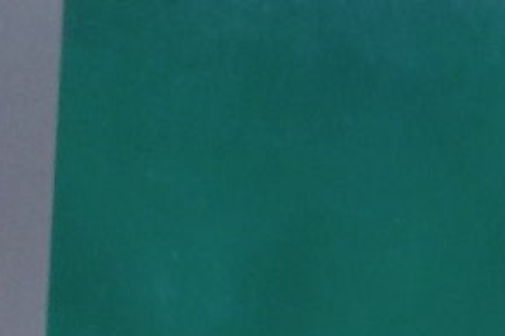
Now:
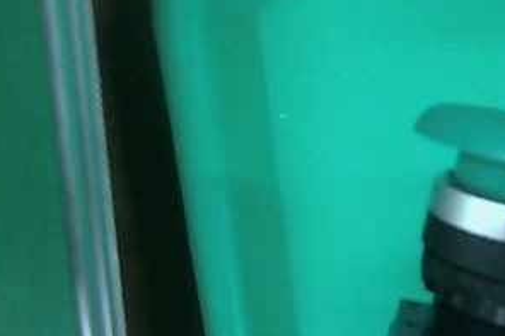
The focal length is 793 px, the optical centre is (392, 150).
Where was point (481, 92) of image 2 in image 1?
out of view
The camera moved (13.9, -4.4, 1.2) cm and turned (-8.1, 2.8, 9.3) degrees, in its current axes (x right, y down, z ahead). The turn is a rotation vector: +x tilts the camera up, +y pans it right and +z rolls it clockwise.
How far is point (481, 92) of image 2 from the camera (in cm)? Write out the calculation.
Same point in image 1: out of view, so can't triangulate
Depth by eye ≈ 21.0 cm
